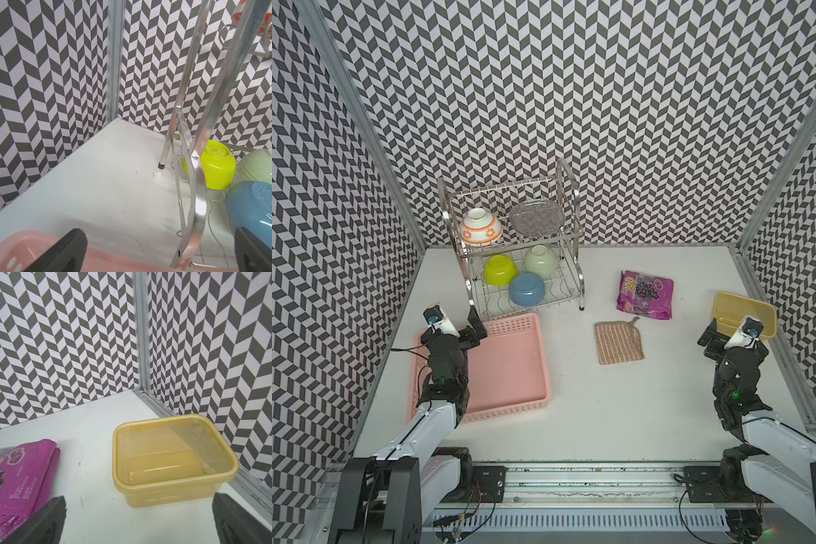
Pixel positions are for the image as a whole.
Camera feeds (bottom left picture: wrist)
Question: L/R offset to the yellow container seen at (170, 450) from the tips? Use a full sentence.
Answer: The lateral move that lines the hand up with the yellow container seen at (170, 450) is 3.4 inches to the right.

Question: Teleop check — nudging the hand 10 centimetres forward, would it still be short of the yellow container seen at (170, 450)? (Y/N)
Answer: Y

